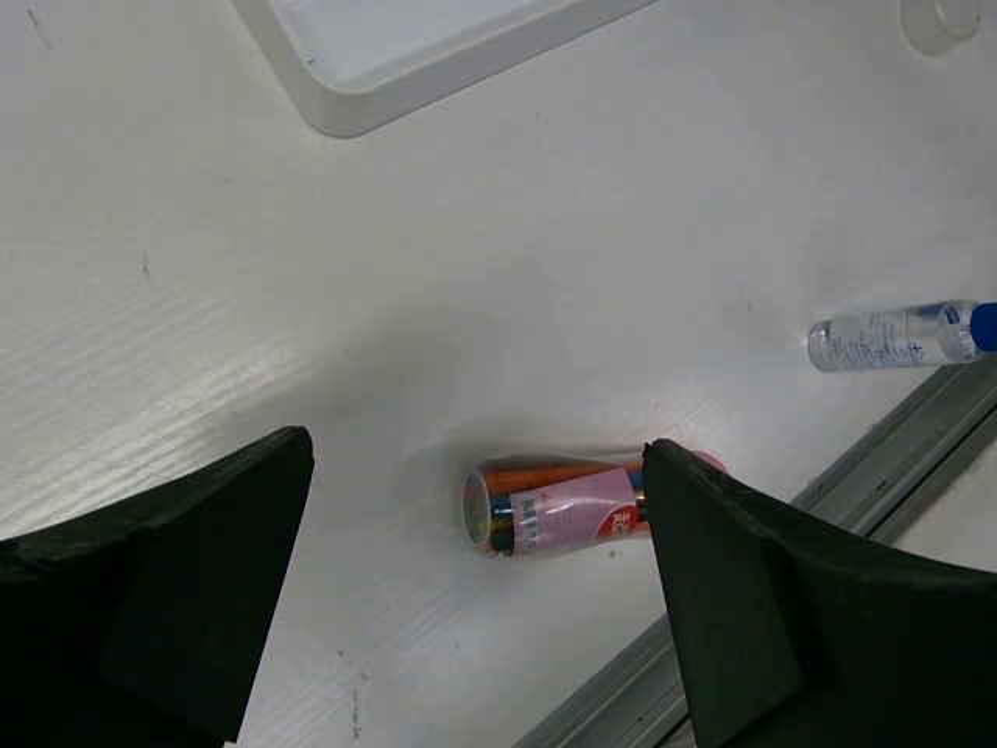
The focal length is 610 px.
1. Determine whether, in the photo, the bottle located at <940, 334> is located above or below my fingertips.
above
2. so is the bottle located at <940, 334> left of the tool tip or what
no
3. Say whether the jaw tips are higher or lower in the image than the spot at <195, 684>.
higher
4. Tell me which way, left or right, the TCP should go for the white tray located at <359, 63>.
left
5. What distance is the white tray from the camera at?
28.1 cm
